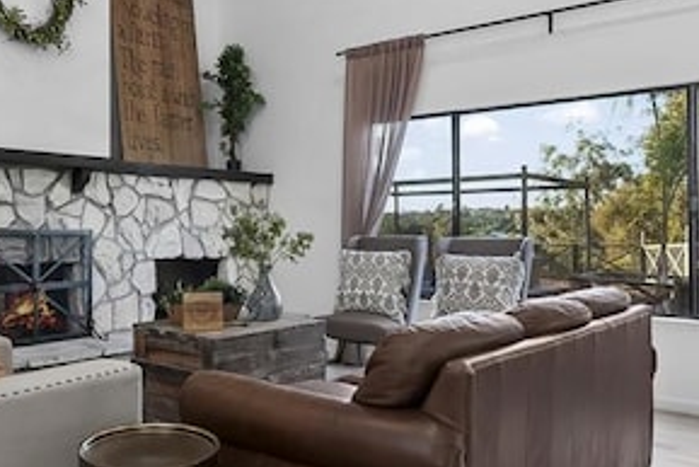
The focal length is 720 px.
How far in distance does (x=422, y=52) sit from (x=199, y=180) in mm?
2031

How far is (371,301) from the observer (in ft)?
17.8

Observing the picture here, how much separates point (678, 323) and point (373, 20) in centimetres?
312

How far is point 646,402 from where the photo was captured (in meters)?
3.45

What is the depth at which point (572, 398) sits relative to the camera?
8.40 feet

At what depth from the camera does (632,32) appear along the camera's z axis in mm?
5052

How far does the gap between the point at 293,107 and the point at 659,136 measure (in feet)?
9.31

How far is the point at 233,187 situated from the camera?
630cm

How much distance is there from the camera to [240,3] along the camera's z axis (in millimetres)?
6738

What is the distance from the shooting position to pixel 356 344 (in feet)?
17.8

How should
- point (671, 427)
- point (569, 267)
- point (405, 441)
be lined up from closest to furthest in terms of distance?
point (405, 441), point (671, 427), point (569, 267)

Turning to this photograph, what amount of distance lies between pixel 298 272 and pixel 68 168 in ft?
8.10

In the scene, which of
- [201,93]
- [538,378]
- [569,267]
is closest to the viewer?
[538,378]

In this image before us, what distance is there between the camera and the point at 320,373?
13.7 feet

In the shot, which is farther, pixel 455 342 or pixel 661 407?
pixel 661 407

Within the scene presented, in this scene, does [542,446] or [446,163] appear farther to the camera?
[446,163]

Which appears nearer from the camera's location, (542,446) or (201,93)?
(542,446)

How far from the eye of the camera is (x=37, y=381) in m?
2.10

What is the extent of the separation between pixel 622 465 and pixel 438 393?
5.18 feet

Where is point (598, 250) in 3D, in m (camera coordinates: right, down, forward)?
(1.61, 0.11, 5.34)

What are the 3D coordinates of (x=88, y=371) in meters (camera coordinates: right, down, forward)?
(-0.86, 0.45, 2.24)

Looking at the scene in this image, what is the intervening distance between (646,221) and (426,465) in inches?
149

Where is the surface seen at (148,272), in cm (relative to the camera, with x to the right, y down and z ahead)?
(-160, 31, 549)
